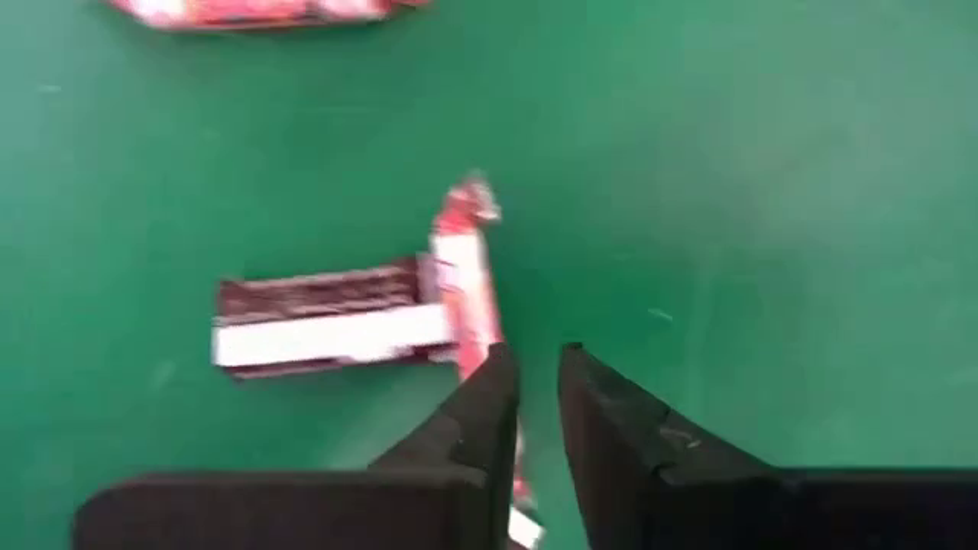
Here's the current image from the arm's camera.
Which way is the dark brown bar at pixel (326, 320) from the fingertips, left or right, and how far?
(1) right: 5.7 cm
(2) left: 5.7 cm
(2)
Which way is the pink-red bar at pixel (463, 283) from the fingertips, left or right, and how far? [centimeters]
left: 1.8 cm
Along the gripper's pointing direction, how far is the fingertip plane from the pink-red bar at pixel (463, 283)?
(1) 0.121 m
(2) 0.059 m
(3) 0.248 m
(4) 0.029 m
(4)
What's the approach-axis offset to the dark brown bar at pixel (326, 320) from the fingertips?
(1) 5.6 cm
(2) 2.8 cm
(2)
